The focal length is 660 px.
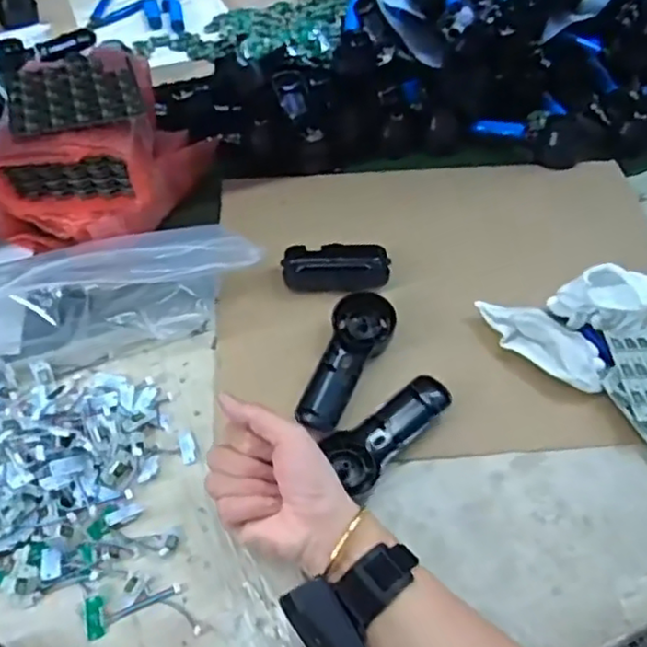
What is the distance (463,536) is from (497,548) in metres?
0.029

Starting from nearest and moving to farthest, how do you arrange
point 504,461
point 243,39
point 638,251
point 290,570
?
point 290,570
point 504,461
point 638,251
point 243,39

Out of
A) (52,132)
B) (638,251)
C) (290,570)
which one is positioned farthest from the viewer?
(638,251)

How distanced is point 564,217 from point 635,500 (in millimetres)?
421

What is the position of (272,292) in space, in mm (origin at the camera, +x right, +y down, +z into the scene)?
(-52, -31, 691)

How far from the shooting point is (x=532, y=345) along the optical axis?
2.069ft

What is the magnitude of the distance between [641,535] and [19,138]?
2.182 ft

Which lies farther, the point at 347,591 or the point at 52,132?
the point at 52,132

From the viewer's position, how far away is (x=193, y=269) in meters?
0.614

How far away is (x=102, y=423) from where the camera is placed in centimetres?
56.4

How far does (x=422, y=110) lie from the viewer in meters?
0.875

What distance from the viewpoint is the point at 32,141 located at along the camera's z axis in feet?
2.123

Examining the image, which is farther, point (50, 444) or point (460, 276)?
point (460, 276)

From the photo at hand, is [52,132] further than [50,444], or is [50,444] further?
[52,132]

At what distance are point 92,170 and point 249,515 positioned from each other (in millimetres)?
396

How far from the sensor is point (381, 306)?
0.642 meters

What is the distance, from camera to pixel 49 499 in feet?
1.711

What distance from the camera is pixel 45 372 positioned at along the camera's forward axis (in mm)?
623

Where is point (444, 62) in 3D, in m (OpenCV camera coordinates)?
(0.162, -0.347, 0.898)

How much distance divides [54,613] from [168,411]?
7.41 inches

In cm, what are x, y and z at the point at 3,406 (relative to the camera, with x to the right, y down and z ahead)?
(-28.5, 7.5, 59.4)

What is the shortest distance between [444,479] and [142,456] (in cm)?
26.0

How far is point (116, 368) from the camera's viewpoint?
0.634 metres
